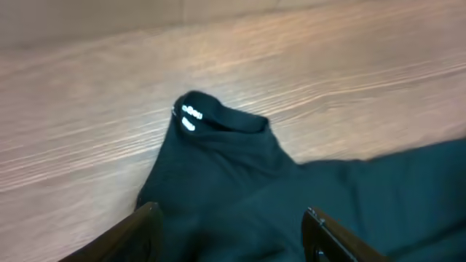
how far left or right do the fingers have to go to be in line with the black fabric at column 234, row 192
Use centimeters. right 0.1 cm
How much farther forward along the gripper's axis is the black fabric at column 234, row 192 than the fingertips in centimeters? about 15.1 cm
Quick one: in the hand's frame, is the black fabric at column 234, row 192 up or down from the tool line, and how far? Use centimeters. down 11.8 cm
